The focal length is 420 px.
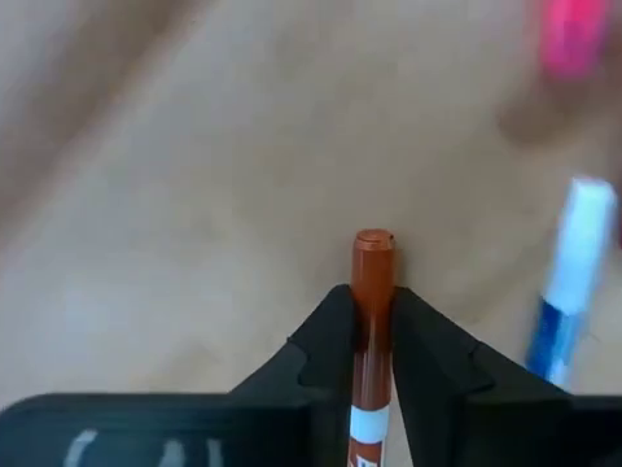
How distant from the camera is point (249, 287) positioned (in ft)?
0.36

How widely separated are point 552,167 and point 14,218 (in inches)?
4.95

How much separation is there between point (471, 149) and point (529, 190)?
0.059ft

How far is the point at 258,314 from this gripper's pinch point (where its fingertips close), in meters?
0.03

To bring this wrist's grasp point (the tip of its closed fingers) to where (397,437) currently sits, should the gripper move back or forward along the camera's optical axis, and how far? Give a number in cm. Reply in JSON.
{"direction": "forward", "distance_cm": 2.2}

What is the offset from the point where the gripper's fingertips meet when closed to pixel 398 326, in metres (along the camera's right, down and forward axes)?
(0.001, 0.000, -0.019)

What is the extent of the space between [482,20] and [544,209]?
4.6cm

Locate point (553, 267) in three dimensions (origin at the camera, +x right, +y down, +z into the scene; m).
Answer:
(0.062, 0.009, 0.103)

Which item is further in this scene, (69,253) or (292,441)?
(69,253)

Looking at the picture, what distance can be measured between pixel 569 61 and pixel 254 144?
0.222 ft

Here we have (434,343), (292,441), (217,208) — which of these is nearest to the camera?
(292,441)

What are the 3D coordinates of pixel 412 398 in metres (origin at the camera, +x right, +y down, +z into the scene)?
(0.020, 0.033, 0.081)

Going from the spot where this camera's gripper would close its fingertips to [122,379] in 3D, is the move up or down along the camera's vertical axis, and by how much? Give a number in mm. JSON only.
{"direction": "down", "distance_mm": 21}

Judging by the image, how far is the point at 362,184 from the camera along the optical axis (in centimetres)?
9.6

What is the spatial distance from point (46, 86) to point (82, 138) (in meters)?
0.01

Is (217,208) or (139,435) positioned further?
(217,208)

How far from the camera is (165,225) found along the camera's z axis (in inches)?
4.01

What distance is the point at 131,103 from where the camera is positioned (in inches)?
3.56

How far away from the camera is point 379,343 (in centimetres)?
10.1

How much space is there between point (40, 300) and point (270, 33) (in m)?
0.09

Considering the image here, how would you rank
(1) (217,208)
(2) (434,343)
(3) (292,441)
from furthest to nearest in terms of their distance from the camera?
(1) (217,208) → (2) (434,343) → (3) (292,441)

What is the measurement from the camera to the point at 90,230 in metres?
0.10

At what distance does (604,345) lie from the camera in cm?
11.4

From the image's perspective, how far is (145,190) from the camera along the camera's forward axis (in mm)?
98

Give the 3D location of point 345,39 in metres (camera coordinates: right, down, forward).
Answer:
(0.007, -0.039, 0.084)

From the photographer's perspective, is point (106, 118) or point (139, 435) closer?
point (139, 435)

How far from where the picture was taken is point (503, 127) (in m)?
0.09
